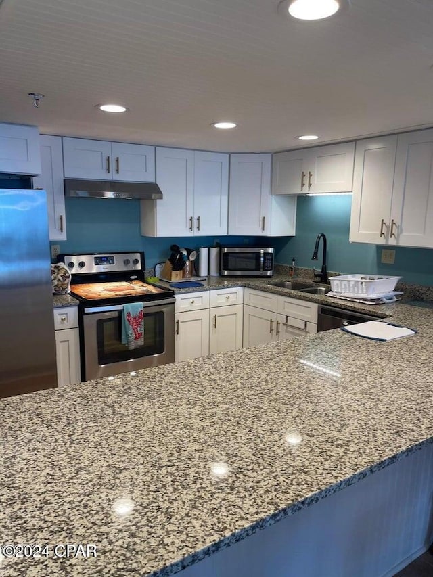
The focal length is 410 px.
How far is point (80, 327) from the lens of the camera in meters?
3.04

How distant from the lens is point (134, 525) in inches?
32.1

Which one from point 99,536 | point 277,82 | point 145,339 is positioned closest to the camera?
point 99,536

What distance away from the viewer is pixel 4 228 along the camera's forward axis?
255 centimetres

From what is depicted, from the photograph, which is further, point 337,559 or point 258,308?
point 258,308

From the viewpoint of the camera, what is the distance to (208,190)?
3.90 meters

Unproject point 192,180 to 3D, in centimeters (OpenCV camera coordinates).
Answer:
(-22, -100, 381)

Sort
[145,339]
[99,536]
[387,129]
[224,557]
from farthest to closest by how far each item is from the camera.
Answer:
1. [145,339]
2. [387,129]
3. [224,557]
4. [99,536]

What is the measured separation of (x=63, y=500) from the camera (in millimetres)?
882

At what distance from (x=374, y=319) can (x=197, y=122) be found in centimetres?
173

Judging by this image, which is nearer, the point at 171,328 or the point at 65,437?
the point at 65,437

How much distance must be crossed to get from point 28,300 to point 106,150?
1.40 metres

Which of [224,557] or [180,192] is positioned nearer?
[224,557]

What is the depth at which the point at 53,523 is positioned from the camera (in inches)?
32.0

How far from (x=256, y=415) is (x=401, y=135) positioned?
7.94 ft

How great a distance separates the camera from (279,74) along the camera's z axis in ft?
5.56

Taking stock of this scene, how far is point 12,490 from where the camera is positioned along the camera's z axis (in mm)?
915

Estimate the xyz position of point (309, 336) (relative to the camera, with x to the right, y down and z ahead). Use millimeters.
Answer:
(485, 250, 2139)

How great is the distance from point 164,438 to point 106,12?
124 centimetres

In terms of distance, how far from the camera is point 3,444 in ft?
3.64

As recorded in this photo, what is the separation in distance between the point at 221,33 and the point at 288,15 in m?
0.23

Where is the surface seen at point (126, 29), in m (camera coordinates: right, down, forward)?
(-0.29, -0.83, 1.31)

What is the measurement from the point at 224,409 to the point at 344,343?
0.94 meters
